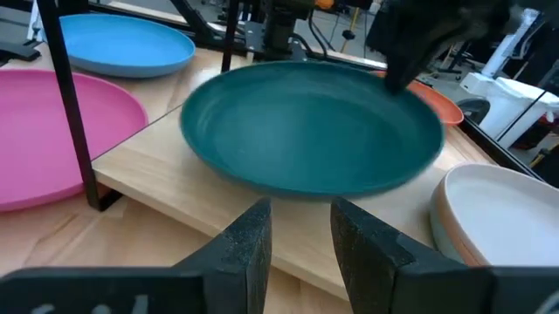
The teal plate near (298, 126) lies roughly 17.3cm from the fingertips.
